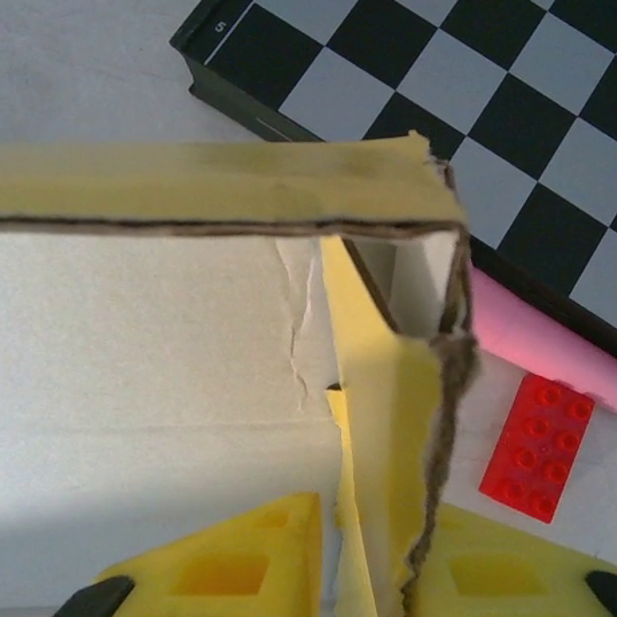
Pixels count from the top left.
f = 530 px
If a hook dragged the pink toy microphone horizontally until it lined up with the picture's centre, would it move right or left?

left

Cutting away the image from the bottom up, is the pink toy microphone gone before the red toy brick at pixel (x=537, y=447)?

no

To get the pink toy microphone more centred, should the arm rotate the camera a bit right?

yes

